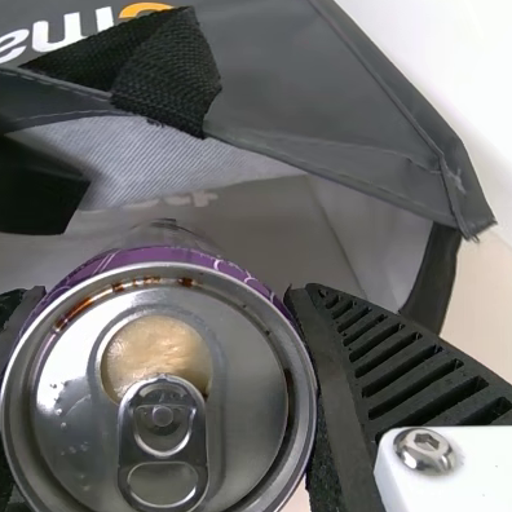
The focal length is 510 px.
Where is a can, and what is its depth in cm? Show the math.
Position in the image: (158, 405)
Endpoints: (36, 310), (281, 504)
Span in pixels = √((281 − 36)² + (504 − 310)²) = 313 px
True span ≈ 5.5 cm
Distance from the camera = focal length × true span / span in pixels = 510 × 5.5 / 313 = 9.0 cm
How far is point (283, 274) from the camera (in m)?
0.400
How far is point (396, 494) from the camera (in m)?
0.060
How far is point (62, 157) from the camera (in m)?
0.172
